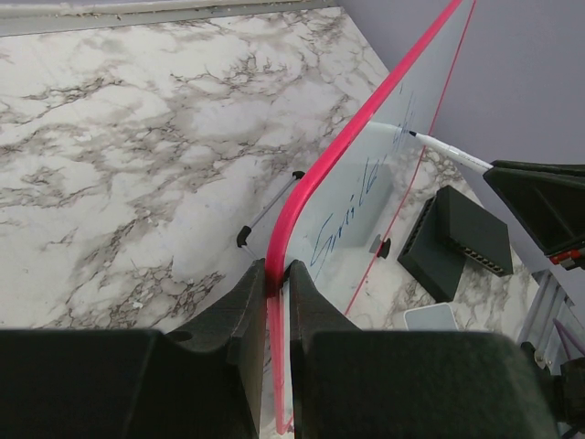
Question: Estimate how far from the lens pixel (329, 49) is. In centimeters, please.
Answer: About 64.0 centimeters

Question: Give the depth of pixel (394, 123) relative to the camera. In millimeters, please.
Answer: About 224 millimeters

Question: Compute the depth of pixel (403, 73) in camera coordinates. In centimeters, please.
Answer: About 19.4 centimeters

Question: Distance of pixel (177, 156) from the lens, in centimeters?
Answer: About 40.0 centimeters

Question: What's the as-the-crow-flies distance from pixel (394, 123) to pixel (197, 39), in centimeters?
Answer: About 37.2 centimeters

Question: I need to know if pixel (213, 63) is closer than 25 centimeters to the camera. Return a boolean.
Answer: False

